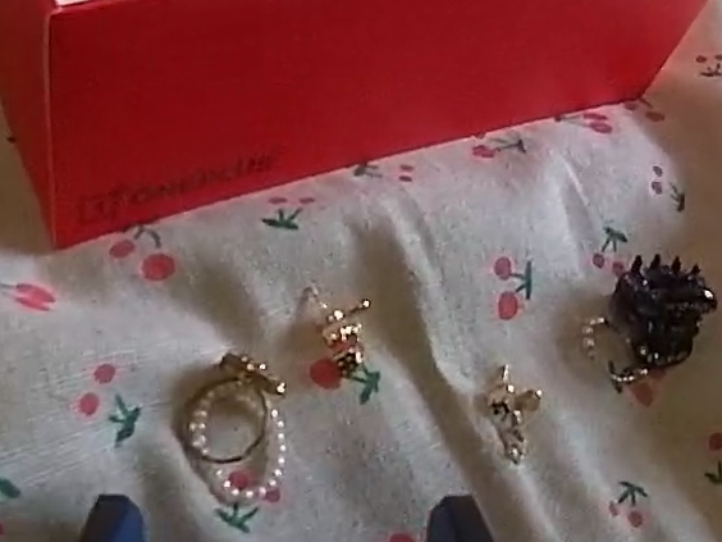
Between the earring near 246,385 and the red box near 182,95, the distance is 5.4 centimeters.
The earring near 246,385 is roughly 1.9 centimeters across.
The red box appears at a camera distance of 12.9 centimeters.
